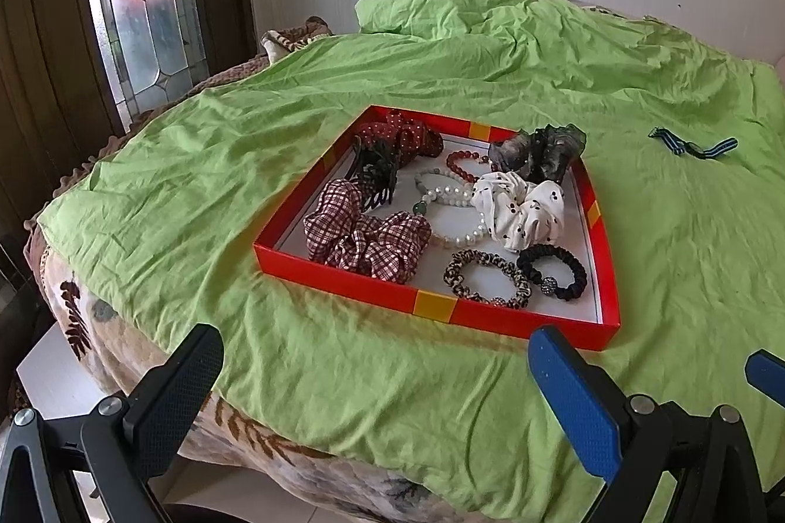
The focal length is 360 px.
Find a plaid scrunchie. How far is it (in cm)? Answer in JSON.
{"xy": [384, 249], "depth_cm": 24.1}
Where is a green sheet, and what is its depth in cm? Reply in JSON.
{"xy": [460, 435], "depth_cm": 17.0}
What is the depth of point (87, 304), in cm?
27.6
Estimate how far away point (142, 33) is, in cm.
73.9
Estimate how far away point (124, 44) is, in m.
0.70
